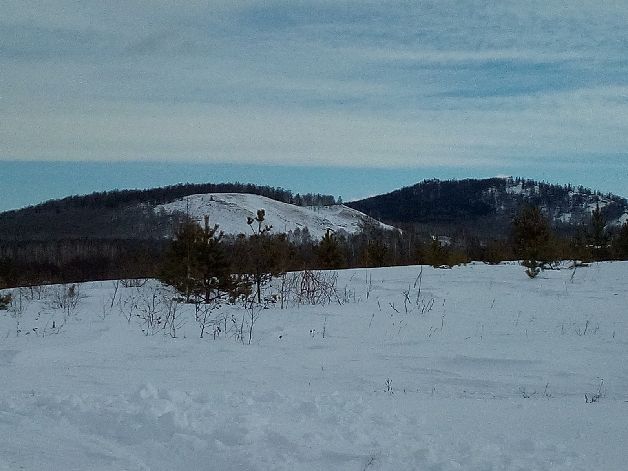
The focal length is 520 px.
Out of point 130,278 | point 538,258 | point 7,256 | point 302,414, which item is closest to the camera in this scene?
point 302,414

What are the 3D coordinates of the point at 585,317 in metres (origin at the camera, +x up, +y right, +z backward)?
(-1.32, 4.34, -8.35)

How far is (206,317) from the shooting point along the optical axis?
8.54 metres

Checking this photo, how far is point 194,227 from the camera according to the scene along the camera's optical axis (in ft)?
43.5

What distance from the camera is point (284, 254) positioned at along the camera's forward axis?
13906 mm

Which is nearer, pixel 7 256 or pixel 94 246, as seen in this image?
pixel 7 256

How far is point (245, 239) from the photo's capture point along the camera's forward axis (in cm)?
1346

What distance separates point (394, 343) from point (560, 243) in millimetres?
19141

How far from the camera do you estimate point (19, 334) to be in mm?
7047

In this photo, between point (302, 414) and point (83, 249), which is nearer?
point (302, 414)

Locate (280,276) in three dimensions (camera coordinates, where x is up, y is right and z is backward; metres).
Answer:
(-1.07, -0.87, -13.54)

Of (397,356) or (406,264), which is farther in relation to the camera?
(406,264)

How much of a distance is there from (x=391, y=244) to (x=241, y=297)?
60.2m

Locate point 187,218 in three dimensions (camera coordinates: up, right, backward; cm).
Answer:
(47, -342, -1409)

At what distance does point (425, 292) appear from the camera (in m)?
11.4

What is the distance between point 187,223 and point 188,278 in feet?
5.53

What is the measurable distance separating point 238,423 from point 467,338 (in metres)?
4.14

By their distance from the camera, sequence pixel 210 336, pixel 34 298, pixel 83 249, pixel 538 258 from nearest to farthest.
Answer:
pixel 210 336
pixel 34 298
pixel 538 258
pixel 83 249

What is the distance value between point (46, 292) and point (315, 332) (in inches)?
434

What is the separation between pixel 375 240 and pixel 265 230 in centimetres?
2900

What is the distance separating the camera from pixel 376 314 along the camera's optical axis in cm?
876

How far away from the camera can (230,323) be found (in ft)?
26.7

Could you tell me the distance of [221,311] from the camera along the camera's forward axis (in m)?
9.59
